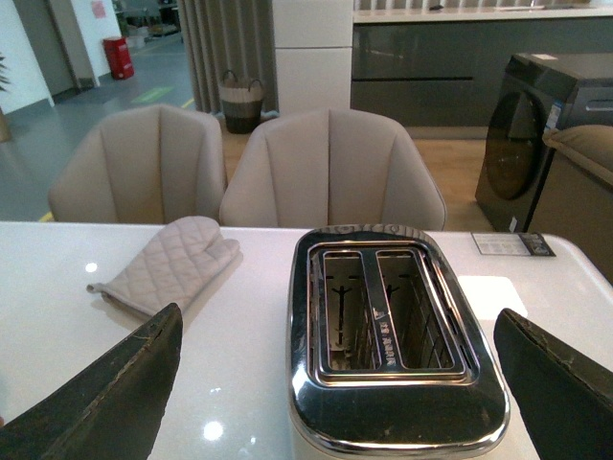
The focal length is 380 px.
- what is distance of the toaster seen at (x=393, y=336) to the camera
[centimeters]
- About 29.5 centimeters.
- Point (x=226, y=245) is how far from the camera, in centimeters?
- 69.1 centimeters, roughly.
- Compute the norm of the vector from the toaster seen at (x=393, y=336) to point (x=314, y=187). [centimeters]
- Around 65.5 centimeters, point to point.
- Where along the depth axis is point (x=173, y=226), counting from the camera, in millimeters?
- That's 739 millimeters.
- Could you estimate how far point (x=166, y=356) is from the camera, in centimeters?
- I'd estimate 8.8 centimeters.
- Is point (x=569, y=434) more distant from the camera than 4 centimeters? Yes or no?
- yes
